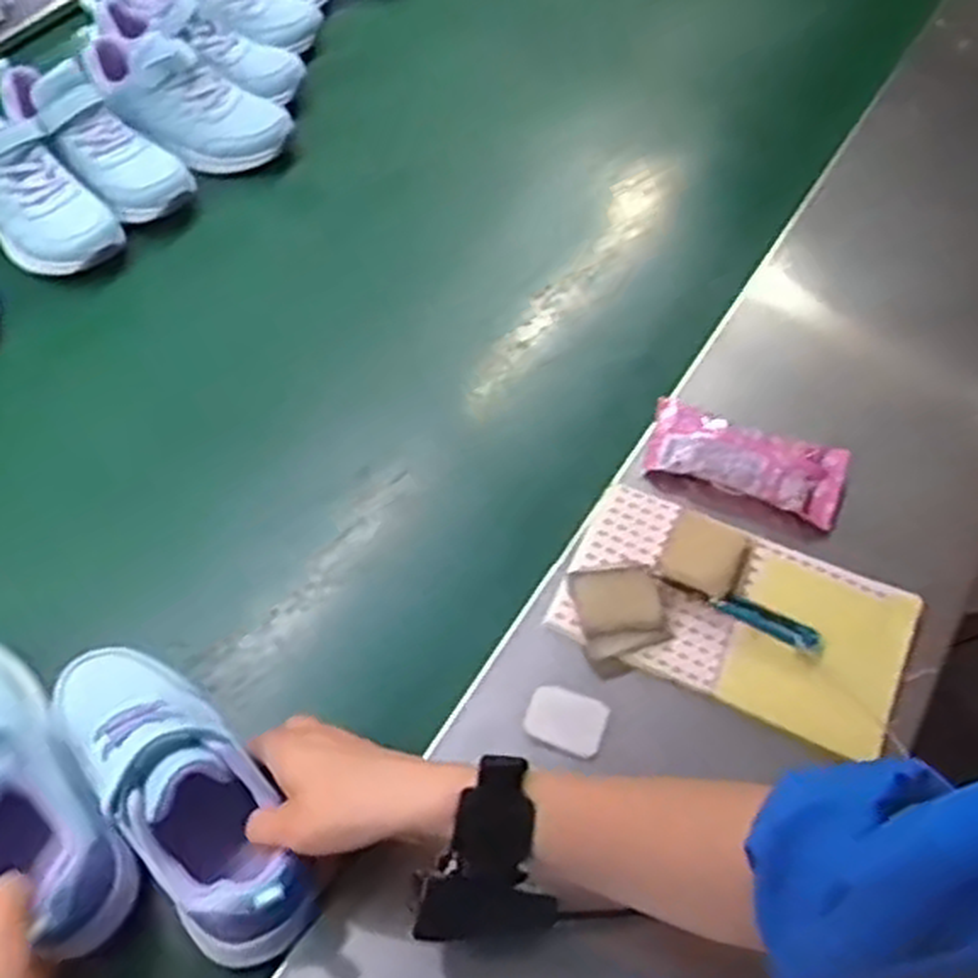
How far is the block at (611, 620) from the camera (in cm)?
60.4
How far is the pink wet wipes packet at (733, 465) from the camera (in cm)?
66.6
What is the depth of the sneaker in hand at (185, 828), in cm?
52.2
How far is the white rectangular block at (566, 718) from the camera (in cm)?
56.9
